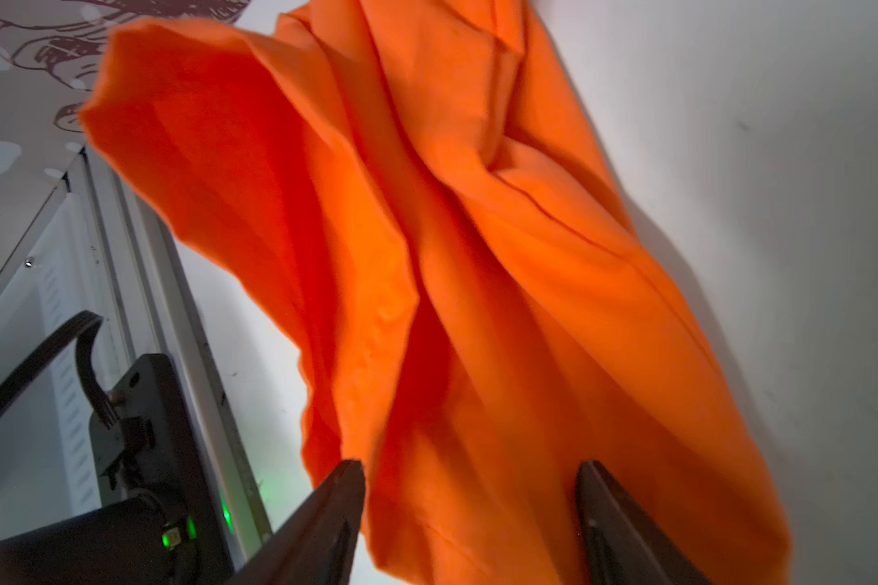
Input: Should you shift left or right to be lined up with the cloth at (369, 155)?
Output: It's left for the cloth at (369, 155).
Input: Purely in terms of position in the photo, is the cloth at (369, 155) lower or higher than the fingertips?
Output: In the photo, the cloth at (369, 155) appears higher than the fingertips.
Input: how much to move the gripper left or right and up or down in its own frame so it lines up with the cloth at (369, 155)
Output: It's 3.2 cm left and 7.7 cm up.
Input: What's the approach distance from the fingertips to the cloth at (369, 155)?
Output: Around 5.0 cm to go.
